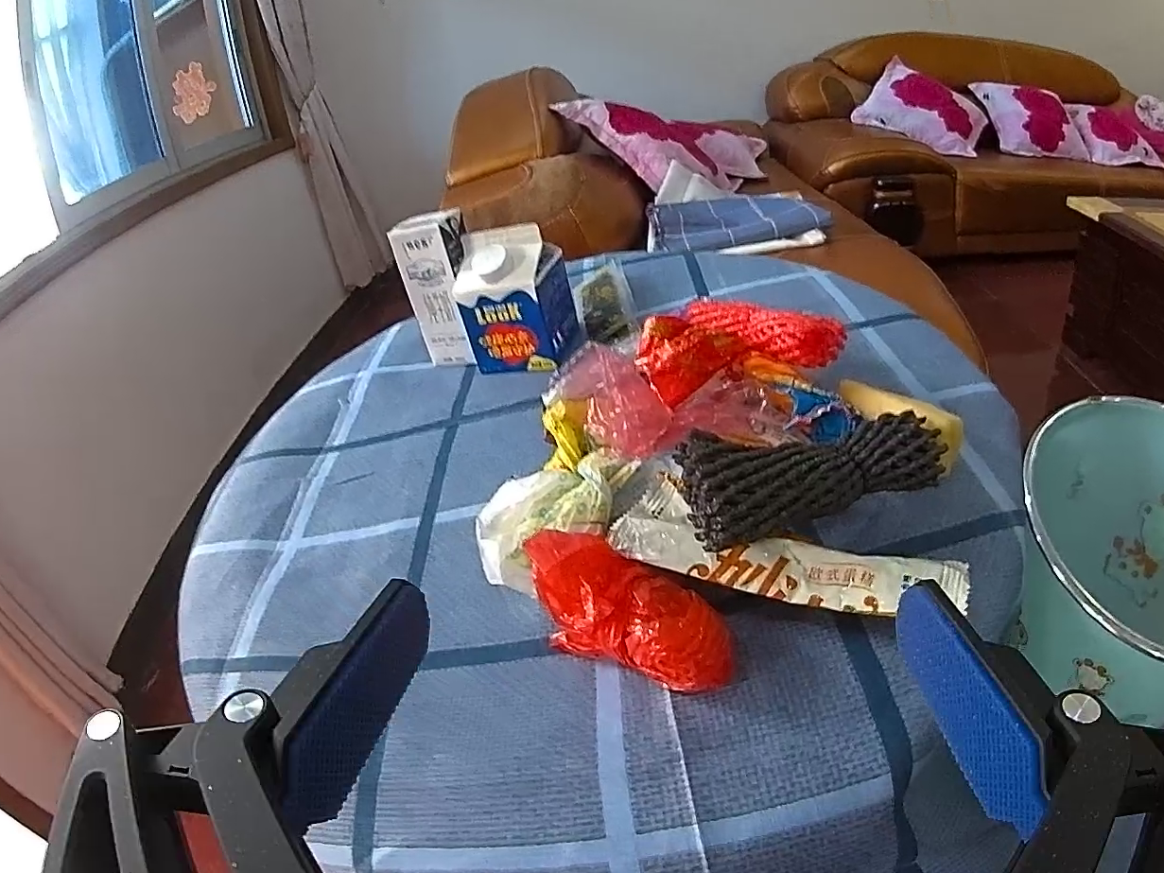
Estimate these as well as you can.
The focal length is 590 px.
### The white snack wrapper at pixel [812, 572] is the goal; which way does the blue checked cloth at pixel [377, 463] move relative to the camera: farther or closer?
Closer

### To drag the red plastic bag at pixel [637, 615] across to the blue checked cloth at pixel [377, 463], does it go up or down in the image?
Up

### Is the width of the red plastic bag at pixel [637, 615] smaller than 52 millimeters? (Y/N)
Y

